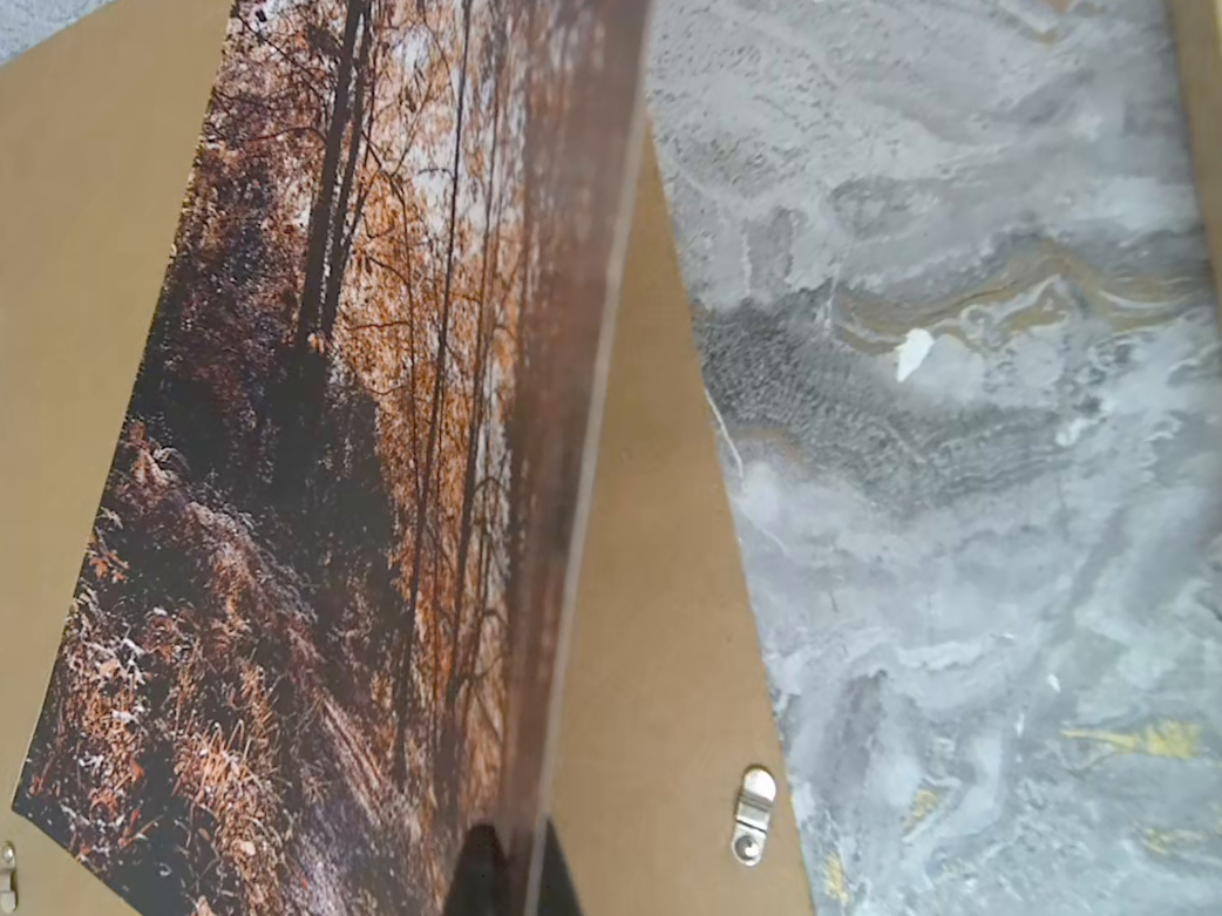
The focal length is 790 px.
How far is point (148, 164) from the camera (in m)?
0.303
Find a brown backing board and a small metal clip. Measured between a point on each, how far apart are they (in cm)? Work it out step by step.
Brown backing board: pixel (65, 141), depth ≈ 32.1 cm
Small metal clip: pixel (760, 791), depth ≈ 20.5 cm
Difference in the image plane ≈ 31.4 cm
Depth difference = 32.1 - 20.5 = 11.6 cm
Total distance = √(difference in the image plane² + depth difference²) = √(31.4² + 11.6²) = 33.5 cm
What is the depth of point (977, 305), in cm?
19.6
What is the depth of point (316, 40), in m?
0.242
